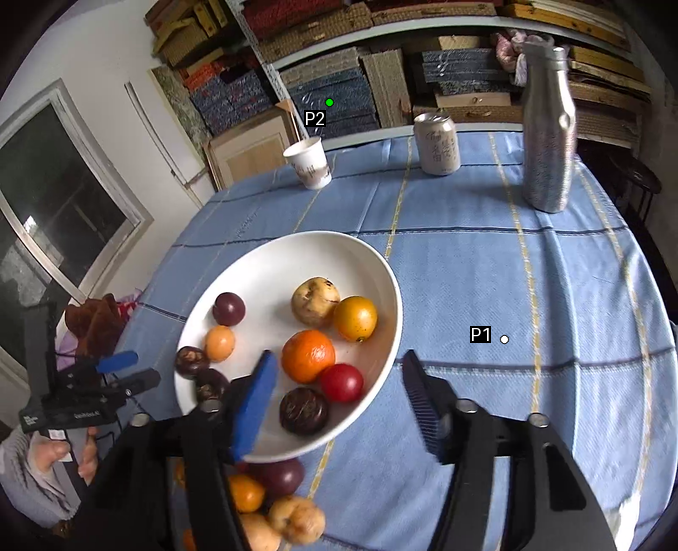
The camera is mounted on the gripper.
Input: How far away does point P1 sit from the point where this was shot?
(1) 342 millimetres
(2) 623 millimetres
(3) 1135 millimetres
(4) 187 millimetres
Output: (4) 187 millimetres
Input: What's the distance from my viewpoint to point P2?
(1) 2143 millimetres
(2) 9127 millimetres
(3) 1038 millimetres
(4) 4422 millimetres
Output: (3) 1038 millimetres
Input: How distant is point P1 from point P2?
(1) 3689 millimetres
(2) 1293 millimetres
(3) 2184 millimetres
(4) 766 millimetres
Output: (2) 1293 millimetres
